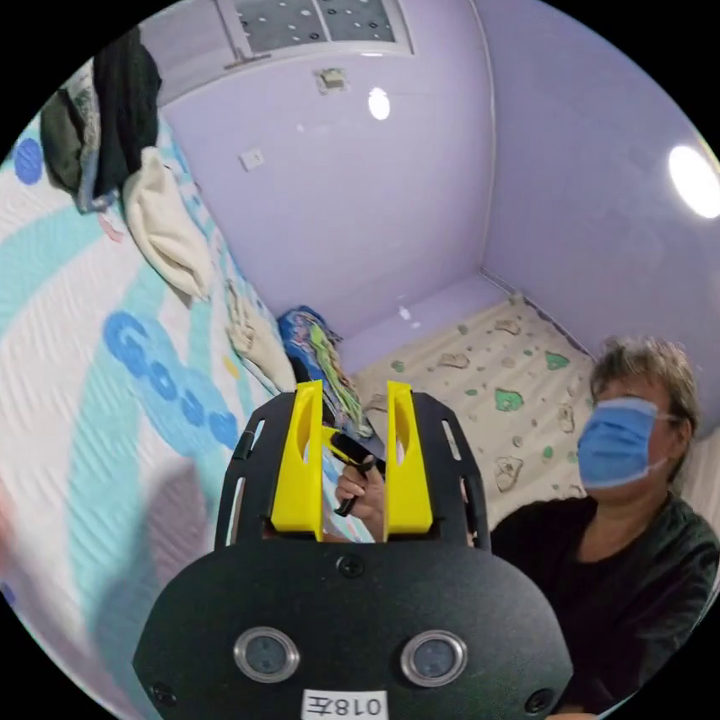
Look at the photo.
[request] In this image, which is closer: pixel (548, 423) or pixel (430, 319)? Format: JSON
[reply] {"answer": "pixel (548, 423)"}
[request] How much distance separates the camera from pixel (234, 193), in metres? Format: JSON
[reply] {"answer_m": 1.25}
[request] is the camera less than 1.9 m away from pixel (204, 220)
Format: JSON
[reply] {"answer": true}
[request] Does pixel (150, 416) appear deeper in the image than pixel (391, 214)? Format: JSON
[reply] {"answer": false}
[request] Based on this photo, what's the distance between pixel (234, 193) and pixel (391, 214), in metres? Format: JSON
[reply] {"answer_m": 1.31}
